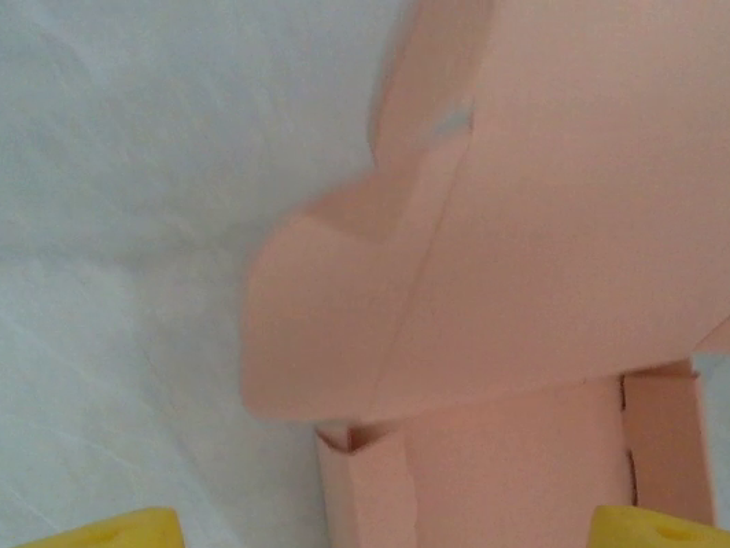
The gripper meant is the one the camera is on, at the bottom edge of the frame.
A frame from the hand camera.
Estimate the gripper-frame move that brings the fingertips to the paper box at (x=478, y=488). 4.0 centimetres to the right, 8.3 centimetres down, 10.3 centimetres forward
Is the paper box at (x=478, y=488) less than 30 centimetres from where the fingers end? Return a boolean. True
